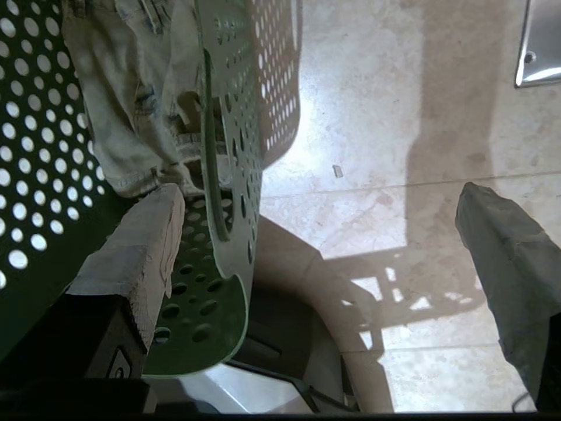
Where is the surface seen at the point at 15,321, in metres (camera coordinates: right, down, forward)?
(-0.248, 0.105, 0.359)

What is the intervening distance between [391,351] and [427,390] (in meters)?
0.136

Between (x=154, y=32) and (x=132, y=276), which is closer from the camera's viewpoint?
(x=132, y=276)

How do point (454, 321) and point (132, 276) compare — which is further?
point (454, 321)

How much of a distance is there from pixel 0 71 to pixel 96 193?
6.98 inches

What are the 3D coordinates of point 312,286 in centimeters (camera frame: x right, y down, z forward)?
(5.7, 13.1, 65.2)

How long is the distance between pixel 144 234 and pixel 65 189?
1.403 ft

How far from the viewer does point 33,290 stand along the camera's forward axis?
0.388 metres

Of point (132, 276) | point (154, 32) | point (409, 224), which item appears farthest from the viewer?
point (409, 224)

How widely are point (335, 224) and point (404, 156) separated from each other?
146mm

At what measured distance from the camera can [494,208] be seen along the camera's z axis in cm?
10.7

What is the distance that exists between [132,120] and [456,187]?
0.457m

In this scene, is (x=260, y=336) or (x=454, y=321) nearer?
(x=260, y=336)

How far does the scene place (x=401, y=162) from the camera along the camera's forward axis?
21.11 inches

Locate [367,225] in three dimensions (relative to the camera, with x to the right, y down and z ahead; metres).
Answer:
(0.137, 0.024, 0.590)

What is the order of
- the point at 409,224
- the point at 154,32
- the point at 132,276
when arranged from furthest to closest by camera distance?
the point at 409,224 > the point at 154,32 > the point at 132,276

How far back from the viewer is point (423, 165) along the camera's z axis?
53.5 cm

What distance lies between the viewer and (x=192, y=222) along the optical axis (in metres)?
0.503

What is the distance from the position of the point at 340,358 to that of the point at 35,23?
26.01 inches

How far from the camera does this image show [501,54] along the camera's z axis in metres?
0.459

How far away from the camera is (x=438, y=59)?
468 millimetres

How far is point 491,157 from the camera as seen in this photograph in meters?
0.520

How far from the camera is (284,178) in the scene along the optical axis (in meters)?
0.564
